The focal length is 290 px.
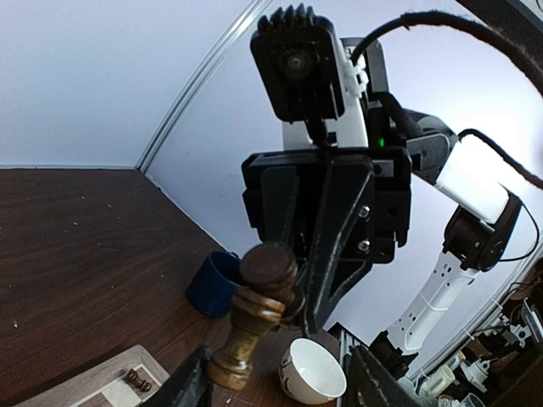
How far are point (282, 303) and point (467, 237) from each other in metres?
0.404

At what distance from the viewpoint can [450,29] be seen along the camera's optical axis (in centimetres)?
57.1

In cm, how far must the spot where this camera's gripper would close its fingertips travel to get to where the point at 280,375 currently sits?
35.1

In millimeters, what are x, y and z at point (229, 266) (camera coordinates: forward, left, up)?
(480, 85, -94)

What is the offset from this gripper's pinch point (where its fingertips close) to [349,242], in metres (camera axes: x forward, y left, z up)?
(0.052, -0.036, 0.037)

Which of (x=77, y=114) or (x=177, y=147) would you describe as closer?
(x=77, y=114)

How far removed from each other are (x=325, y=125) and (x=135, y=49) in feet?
1.775

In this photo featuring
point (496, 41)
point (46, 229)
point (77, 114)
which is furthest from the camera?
point (77, 114)

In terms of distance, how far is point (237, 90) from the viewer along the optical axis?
710 millimetres

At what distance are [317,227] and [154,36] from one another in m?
0.601

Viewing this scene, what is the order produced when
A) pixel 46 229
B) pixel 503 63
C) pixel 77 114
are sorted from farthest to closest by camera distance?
pixel 503 63
pixel 77 114
pixel 46 229

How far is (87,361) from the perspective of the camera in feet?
0.755

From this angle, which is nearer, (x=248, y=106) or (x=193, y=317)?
(x=193, y=317)

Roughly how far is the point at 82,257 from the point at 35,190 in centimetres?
16.4

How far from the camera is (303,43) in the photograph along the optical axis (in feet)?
0.333

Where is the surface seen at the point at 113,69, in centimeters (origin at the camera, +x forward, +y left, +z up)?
(46.0, 33.4, 28.8)

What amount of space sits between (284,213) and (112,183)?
579 mm

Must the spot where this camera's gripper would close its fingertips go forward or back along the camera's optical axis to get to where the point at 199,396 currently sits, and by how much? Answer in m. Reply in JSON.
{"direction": "back", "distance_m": 0.017}

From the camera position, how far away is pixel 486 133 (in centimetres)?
57.9

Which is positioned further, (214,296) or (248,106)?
(248,106)

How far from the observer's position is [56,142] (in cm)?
44.6

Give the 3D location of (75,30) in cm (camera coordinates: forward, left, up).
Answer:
(32.5, 33.8, 30.3)

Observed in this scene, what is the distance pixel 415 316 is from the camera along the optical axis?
1.411 feet

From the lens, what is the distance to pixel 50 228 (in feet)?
1.096

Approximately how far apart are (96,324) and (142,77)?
20.73 inches

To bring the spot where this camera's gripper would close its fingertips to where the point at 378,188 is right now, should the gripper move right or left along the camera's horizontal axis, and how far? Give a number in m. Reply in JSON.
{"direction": "right", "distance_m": 0.056}

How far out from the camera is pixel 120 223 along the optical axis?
480 millimetres
